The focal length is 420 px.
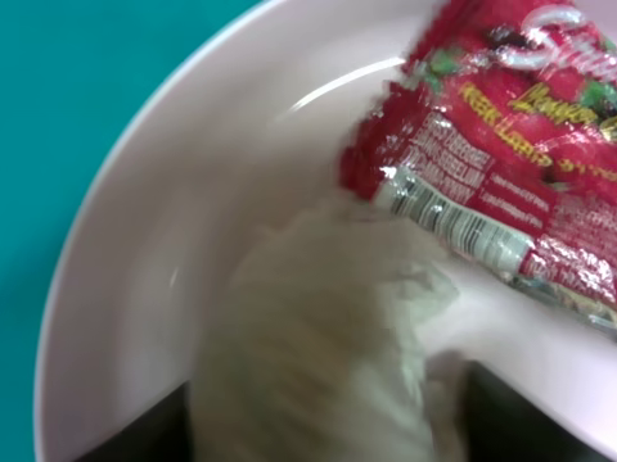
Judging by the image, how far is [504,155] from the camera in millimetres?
97

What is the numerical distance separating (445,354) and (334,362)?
35 millimetres

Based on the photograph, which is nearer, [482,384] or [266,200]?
[482,384]

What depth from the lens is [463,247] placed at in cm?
9.6

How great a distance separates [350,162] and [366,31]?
0.029m

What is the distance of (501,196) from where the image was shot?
0.313 feet

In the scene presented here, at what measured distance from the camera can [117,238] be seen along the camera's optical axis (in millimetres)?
91

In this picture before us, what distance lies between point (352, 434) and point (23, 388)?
84 millimetres

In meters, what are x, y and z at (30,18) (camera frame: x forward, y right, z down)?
(0.106, -0.067, -0.052)

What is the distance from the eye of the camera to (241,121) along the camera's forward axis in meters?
0.093

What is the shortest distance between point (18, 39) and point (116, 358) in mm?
81

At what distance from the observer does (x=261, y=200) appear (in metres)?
0.101

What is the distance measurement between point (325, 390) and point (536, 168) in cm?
7.1

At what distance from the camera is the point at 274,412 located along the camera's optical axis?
0.080 meters

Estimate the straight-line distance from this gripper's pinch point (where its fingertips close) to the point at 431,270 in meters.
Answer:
0.033

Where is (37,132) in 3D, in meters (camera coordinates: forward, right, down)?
(0.107, -0.066, -0.024)

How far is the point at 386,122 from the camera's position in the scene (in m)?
0.098

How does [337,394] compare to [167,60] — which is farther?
[167,60]

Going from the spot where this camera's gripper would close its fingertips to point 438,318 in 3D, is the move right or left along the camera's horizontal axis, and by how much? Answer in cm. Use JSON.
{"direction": "right", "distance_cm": 2.4}

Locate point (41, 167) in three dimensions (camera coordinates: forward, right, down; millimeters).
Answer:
(107, -65, -16)

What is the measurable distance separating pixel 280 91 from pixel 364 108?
20 mm

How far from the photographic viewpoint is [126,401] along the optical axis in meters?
0.096

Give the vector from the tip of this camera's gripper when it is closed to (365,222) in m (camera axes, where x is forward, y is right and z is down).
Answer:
(0.004, 0.006, -0.036)
